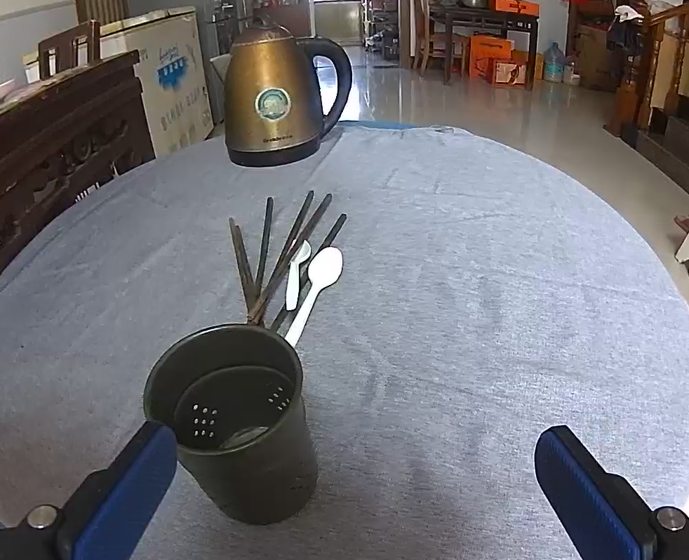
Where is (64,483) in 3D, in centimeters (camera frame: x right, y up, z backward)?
(-21.4, -15.1, -24.9)

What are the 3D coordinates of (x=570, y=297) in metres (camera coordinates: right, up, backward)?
(0.222, -0.016, -0.384)

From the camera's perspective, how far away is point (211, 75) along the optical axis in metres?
2.596

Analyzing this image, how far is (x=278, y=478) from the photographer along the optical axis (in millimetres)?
203

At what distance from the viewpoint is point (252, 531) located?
230 mm

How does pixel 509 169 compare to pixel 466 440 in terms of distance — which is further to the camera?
pixel 509 169

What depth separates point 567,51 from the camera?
3.938 m

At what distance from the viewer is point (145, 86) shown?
1632mm

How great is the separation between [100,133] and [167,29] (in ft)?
4.796

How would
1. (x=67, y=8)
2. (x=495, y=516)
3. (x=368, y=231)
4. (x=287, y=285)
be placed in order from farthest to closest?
(x=67, y=8) > (x=368, y=231) > (x=287, y=285) > (x=495, y=516)

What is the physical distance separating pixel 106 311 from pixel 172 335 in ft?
0.325

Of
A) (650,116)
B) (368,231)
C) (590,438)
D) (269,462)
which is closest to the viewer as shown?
(269,462)

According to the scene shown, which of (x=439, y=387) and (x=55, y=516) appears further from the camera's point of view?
(x=439, y=387)

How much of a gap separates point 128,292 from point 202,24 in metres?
2.749

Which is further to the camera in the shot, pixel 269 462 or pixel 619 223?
pixel 619 223

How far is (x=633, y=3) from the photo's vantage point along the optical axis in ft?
6.710

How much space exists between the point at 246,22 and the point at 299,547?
4070mm

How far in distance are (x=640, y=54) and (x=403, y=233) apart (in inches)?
121.19

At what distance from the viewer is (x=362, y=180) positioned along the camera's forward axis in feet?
1.963

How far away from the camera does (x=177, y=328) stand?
381 millimetres

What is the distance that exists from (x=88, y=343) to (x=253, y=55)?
1.530 ft

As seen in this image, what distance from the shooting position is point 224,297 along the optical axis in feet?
1.349

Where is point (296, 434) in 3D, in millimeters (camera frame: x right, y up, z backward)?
(-23, -74, -198)
